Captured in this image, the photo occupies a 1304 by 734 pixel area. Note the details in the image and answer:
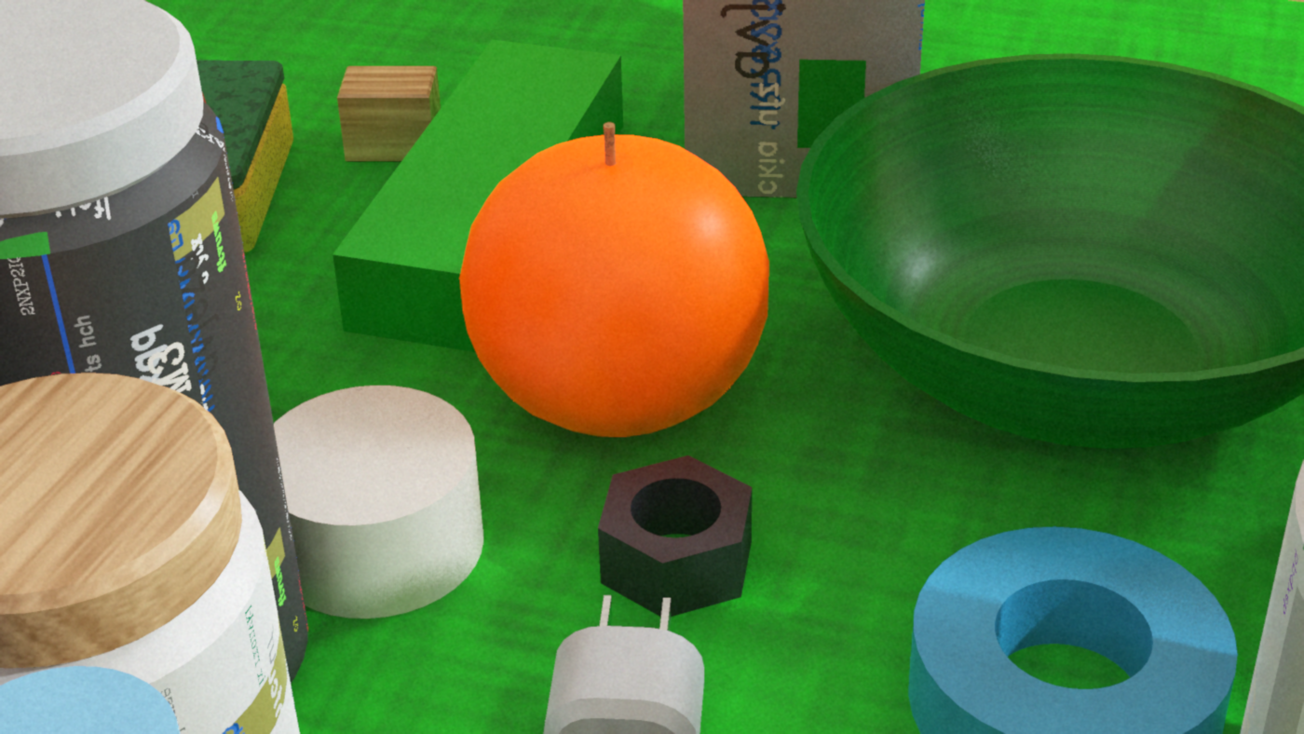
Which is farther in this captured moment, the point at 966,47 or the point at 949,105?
the point at 966,47

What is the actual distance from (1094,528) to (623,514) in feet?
0.363

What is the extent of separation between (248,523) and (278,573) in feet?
0.262

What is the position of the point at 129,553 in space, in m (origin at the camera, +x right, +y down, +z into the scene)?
(-0.078, 0.028, 0.300)

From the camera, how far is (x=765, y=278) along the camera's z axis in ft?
1.575

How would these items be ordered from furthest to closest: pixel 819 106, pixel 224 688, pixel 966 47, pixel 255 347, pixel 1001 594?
pixel 966 47 > pixel 819 106 > pixel 1001 594 > pixel 255 347 > pixel 224 688

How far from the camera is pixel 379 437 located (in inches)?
17.97

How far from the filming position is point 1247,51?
0.650 m

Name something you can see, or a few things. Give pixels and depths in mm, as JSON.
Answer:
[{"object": "block", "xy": [386, 110], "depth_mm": 595}, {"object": "cap", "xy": [380, 499], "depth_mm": 439}]

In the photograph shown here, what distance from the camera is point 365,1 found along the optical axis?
0.692 meters

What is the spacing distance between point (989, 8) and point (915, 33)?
0.137 meters

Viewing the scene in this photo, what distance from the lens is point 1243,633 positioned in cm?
44.0

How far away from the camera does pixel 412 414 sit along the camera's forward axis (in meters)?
0.463

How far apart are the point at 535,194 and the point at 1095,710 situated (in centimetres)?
17.2

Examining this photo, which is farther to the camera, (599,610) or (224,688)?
(599,610)

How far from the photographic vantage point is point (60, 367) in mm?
350

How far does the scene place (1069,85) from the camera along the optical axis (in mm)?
551

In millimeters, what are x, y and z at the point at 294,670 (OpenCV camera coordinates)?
(-75, 64, 426)
